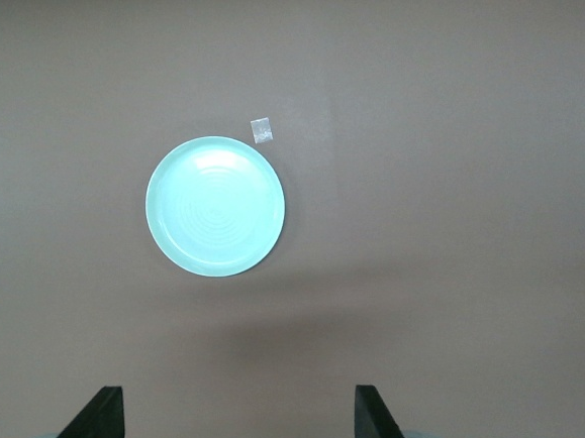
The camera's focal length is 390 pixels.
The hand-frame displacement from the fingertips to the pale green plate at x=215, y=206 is 5.6 cm to the left, 8.4 cm up and 37.3 cm forward.
